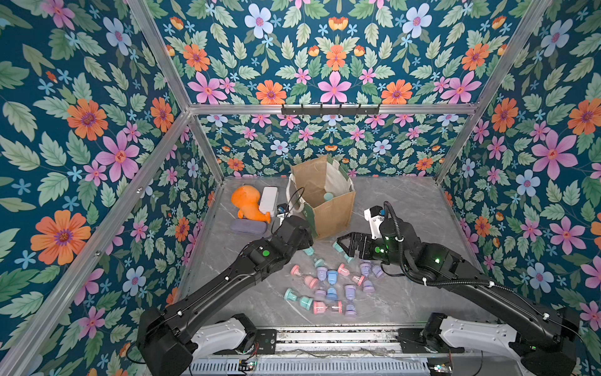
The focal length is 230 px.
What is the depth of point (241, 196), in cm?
104.8
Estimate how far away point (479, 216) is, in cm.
97.7
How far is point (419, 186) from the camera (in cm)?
119.6
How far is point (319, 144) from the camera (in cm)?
111.0
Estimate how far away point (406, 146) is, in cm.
112.2
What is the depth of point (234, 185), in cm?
123.1
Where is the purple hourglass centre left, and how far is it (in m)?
(321, 271), 0.870 m
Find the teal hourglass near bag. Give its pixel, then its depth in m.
(319, 263), 0.894 m
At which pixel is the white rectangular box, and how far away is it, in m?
(269, 195), 1.086 m
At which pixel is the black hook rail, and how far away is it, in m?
(359, 111), 0.934 m
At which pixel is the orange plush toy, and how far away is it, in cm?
(246, 198), 105.2 cm
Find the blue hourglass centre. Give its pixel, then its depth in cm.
(332, 275), 87.7 cm
